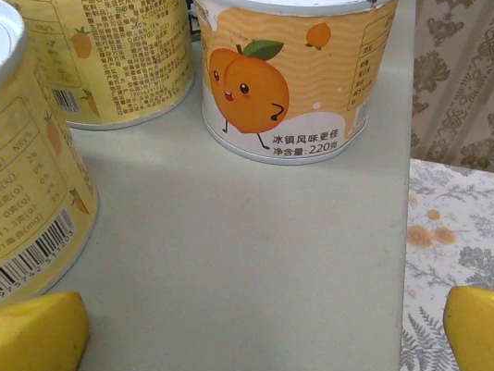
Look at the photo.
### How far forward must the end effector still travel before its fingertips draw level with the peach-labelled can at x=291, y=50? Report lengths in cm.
About 4.3cm

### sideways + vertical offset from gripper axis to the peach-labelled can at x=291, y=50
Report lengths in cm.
0.8cm right; 5.9cm up

